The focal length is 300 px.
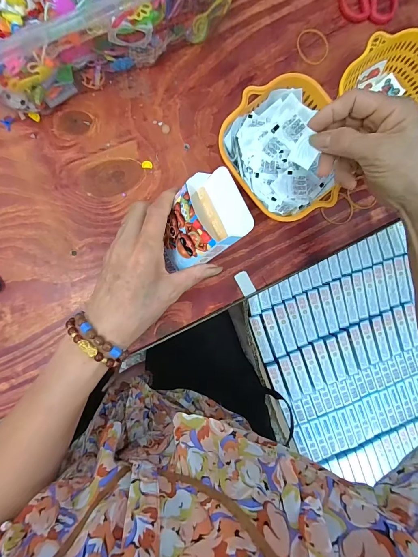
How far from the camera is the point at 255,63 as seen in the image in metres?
0.379

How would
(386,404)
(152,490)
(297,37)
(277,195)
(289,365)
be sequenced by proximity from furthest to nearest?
1. (386,404)
2. (289,365)
3. (297,37)
4. (277,195)
5. (152,490)

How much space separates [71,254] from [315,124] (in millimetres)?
304

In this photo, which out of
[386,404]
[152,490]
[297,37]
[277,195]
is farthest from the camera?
[386,404]

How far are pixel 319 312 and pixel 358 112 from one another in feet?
1.260

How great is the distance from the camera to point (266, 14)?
377mm

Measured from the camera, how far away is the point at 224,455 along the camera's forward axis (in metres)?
0.250

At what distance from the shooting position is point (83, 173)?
1.190 ft

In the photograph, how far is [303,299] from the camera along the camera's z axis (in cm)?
56.4

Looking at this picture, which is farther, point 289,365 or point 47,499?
point 289,365

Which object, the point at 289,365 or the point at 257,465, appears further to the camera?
the point at 289,365

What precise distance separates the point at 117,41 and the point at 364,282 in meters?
0.545

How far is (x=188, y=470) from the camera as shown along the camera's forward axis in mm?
250

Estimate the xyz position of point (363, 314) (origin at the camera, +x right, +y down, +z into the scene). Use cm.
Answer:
(30.2, 7.1, 57.6)

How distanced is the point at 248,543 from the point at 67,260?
327 mm

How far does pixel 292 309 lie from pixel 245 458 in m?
0.352

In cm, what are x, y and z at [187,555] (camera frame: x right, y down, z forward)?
(-1.4, 17.9, 19.0)

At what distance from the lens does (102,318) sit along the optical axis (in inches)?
10.05

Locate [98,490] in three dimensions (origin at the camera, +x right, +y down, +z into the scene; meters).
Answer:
(-0.088, 0.167, 0.233)

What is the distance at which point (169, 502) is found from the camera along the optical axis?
0.747ft

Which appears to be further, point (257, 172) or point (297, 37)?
point (297, 37)

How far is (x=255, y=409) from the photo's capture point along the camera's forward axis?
0.497 meters

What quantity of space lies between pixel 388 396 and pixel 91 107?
783 millimetres
